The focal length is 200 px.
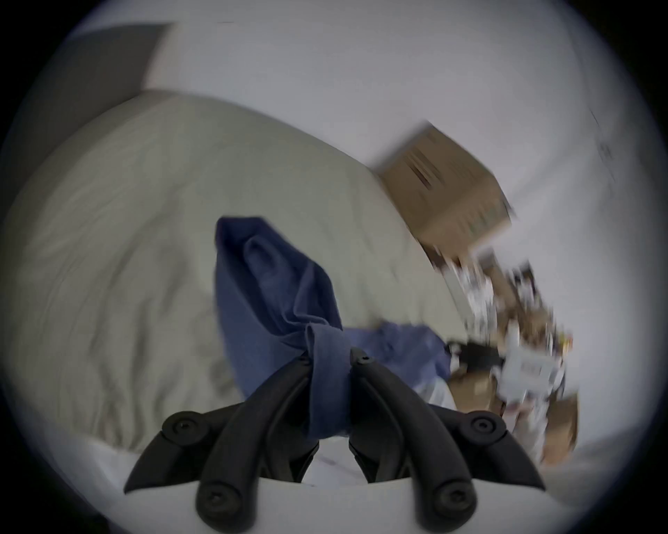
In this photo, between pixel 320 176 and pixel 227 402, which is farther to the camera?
pixel 320 176

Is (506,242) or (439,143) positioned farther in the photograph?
(506,242)

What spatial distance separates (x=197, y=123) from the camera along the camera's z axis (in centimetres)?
44.5

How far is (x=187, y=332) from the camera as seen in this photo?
206 millimetres

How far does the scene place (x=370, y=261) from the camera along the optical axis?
0.532m

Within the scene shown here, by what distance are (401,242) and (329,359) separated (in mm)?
713

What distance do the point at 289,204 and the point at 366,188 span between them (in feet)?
1.713

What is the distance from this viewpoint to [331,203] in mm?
591

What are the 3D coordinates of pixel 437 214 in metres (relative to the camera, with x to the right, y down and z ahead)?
(0.468, -0.241, 0.796)

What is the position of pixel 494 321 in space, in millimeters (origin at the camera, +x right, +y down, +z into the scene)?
(818, 275, 769)

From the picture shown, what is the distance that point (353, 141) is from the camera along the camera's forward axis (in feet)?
3.266

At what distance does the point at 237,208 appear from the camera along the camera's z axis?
36.8 cm

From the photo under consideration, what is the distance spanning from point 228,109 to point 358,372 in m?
1.047

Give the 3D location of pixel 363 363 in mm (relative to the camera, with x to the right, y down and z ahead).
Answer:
(14, 45, 85)

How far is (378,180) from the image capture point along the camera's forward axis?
1100 millimetres

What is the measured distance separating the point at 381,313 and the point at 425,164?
86.8 centimetres

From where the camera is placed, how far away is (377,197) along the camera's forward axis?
0.878 meters

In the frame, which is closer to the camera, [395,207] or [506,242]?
[395,207]

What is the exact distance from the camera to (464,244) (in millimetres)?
1052

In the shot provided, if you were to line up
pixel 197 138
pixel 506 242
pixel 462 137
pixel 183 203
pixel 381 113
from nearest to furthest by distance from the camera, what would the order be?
pixel 183 203
pixel 197 138
pixel 381 113
pixel 462 137
pixel 506 242

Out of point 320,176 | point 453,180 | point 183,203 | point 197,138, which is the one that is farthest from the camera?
point 453,180

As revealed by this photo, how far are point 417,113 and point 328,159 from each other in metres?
0.659

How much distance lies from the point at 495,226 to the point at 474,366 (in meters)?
1.098
